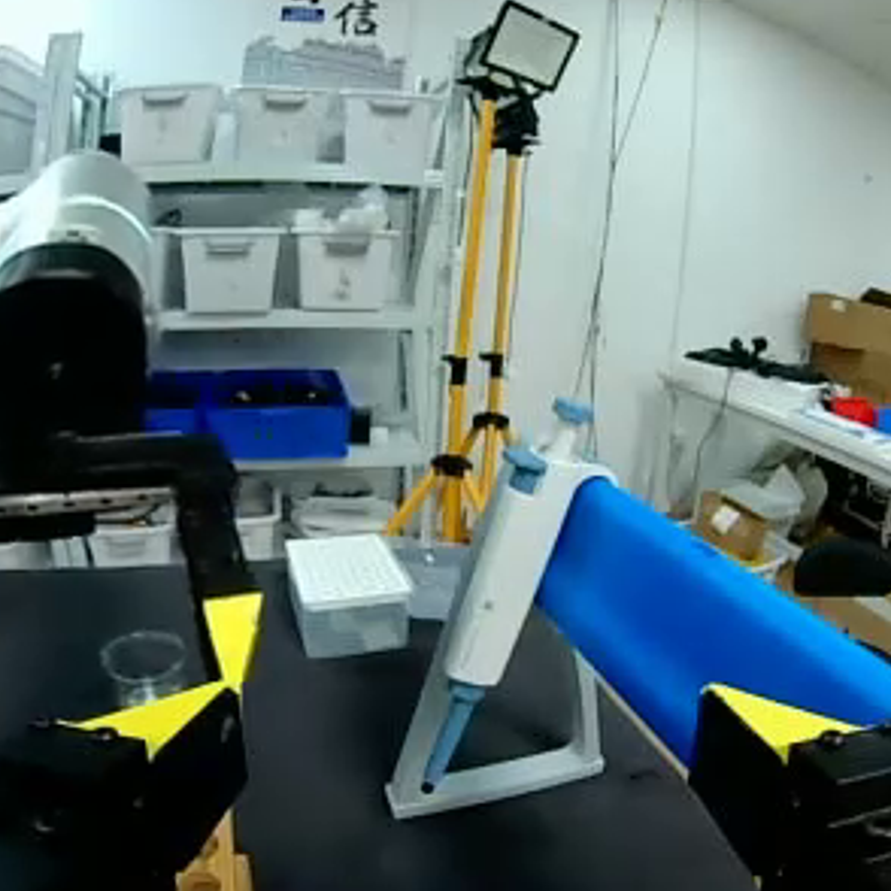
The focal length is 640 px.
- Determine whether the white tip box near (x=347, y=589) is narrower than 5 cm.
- No
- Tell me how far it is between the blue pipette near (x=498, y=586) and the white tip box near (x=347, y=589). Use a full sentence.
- The estimated distance from the white tip box near (x=347, y=589) to the blue pipette near (x=498, y=586) is 31.7 cm.
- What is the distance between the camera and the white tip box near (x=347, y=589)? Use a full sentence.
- The camera sees the white tip box near (x=347, y=589) at a depth of 57.5 cm.
